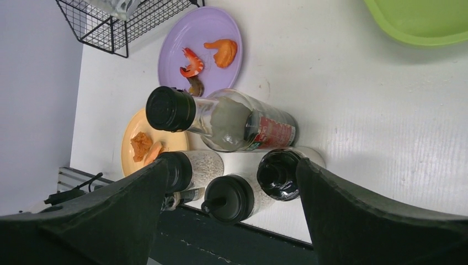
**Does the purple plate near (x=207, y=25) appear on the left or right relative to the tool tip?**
The answer is left.

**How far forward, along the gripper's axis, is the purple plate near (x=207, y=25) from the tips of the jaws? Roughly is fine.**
15 inches or so.

